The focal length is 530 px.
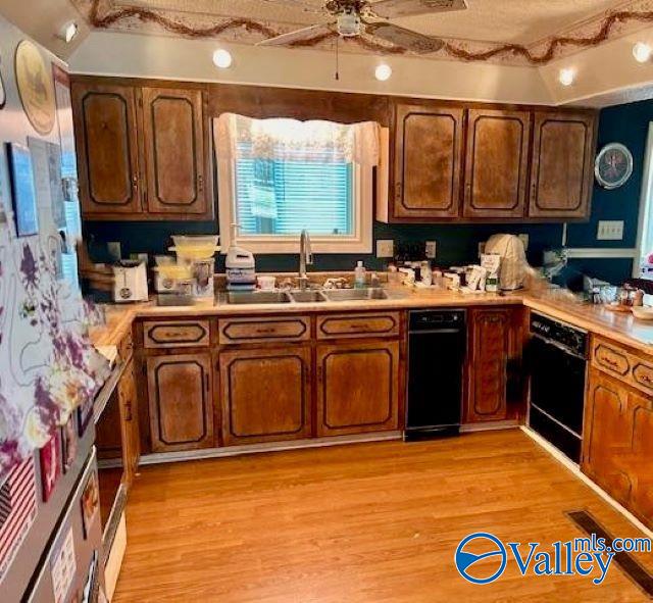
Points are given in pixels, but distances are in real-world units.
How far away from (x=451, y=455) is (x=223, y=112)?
2.39 m

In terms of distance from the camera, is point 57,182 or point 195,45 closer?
point 57,182

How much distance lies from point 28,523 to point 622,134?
4.22 meters

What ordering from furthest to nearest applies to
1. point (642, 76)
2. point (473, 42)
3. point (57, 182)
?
point (473, 42), point (642, 76), point (57, 182)

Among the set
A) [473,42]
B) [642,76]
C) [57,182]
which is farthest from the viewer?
[473,42]

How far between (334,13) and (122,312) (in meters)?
1.74

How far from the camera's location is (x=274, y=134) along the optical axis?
131 inches

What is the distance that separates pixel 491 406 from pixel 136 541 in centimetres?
220

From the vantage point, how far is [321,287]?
3.49 meters

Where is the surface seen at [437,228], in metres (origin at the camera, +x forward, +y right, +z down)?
(3.71, 0.78, -0.52)

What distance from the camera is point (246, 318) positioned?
2936mm

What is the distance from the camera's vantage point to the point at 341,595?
79.8 inches

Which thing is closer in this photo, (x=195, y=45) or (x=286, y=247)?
(x=195, y=45)

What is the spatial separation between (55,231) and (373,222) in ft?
8.93

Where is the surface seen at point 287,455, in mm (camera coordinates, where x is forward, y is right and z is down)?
(3109, -231, 906)

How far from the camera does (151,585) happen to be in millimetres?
2068

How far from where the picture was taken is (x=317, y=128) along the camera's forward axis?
11.2ft

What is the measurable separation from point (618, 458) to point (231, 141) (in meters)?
2.75

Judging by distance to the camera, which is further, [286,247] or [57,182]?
[286,247]

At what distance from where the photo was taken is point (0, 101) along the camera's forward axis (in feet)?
2.73

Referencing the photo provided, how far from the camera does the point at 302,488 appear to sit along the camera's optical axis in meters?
2.77

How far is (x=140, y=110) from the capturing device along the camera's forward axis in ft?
9.52

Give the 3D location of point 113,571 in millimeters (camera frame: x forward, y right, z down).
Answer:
(2002, -806, 1024)
